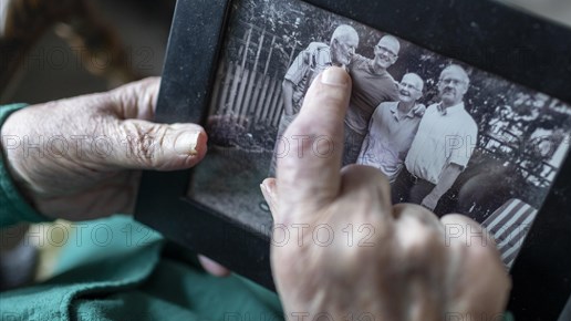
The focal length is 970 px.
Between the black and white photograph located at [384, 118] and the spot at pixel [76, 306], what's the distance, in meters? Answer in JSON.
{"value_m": 0.177}
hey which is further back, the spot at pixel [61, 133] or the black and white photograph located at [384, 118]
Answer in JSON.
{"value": "spot at pixel [61, 133]"}
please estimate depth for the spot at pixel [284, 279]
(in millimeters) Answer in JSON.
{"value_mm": 384}
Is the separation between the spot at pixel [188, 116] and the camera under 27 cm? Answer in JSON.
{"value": false}
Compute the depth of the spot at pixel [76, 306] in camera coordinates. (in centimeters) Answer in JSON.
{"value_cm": 47.2}
